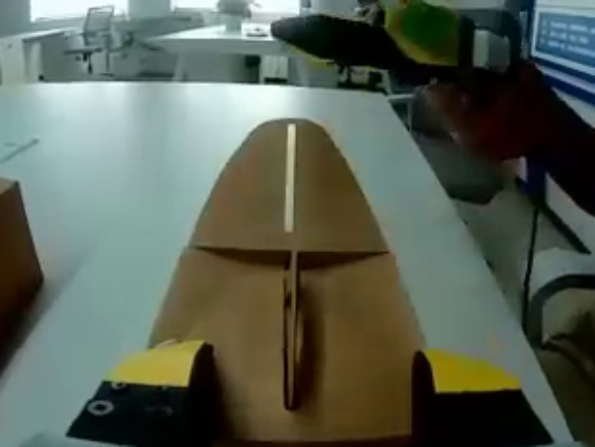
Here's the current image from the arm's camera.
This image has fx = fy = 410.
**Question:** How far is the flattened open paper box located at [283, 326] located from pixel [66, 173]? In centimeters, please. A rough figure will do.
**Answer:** roughly 41 centimetres

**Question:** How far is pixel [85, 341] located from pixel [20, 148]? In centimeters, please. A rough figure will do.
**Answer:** roughly 42 centimetres

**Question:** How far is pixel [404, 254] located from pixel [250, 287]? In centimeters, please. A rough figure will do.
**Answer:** roughly 21 centimetres

